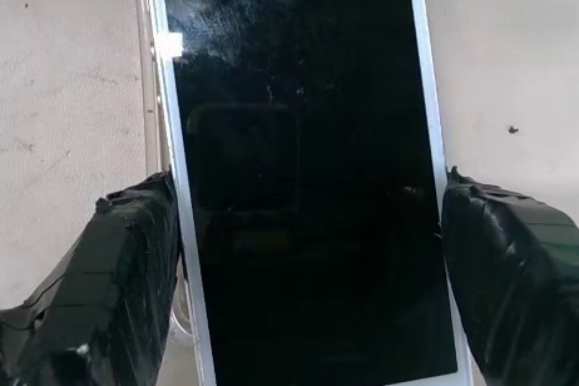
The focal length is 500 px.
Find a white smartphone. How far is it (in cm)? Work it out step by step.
Location: (302, 171)
Edges: (177, 192), (444, 157)
Apparent size = sqrt((444 - 177)**2 + (192 - 157)**2) = 269 px
True size ~ 5.3 cm
Depth = focal length * true size / apparent size = 500 * 5.3 / 269 = 9.9 cm
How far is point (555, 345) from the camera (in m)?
0.061
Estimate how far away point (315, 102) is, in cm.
9.7
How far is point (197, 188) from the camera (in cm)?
9.5
